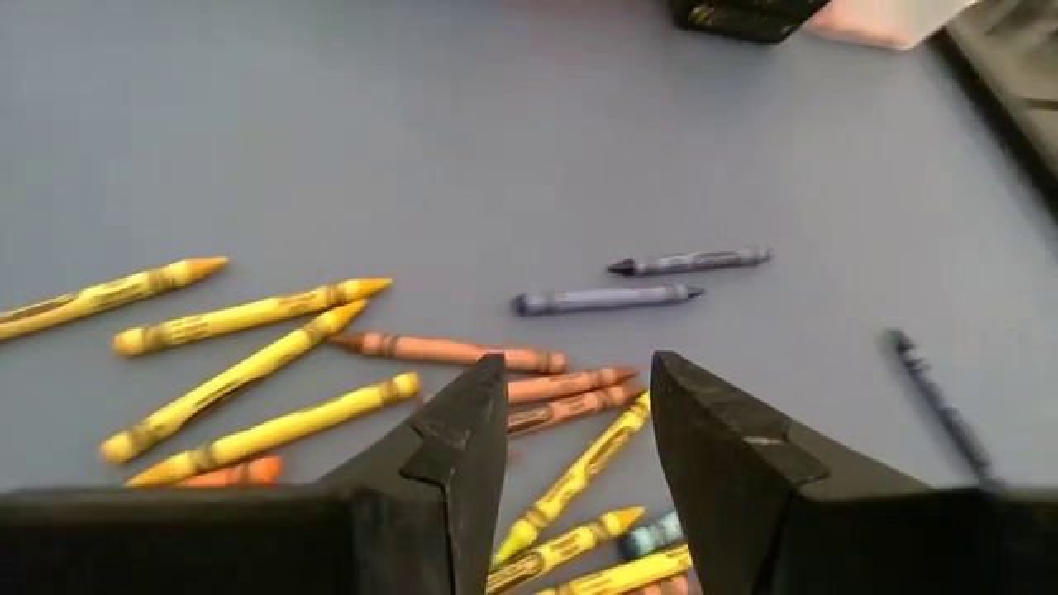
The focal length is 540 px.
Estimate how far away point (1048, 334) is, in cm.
31.0
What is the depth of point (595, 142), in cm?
29.0
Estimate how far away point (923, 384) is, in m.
0.265
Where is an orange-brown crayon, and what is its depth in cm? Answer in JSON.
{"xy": [258, 471], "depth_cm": 17.0}
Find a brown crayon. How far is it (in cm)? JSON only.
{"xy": [369, 344], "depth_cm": 19.9}
